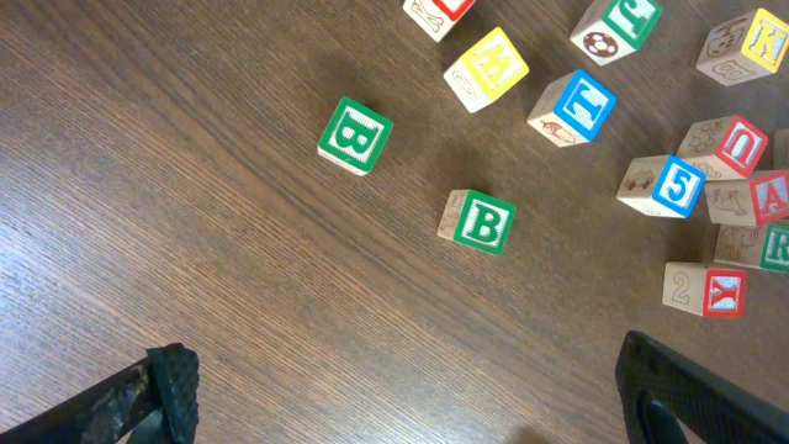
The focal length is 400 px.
To get to the green cube at [358, 131] in this view, which way must the red-faced cube at [724, 143] slide, left or right?
Answer:
Left.
The gripper's maximum opening is 10mm. Is the green cube at [358, 131] too wide to go between the fingers? Reply YES or NO.
Answer:
YES.
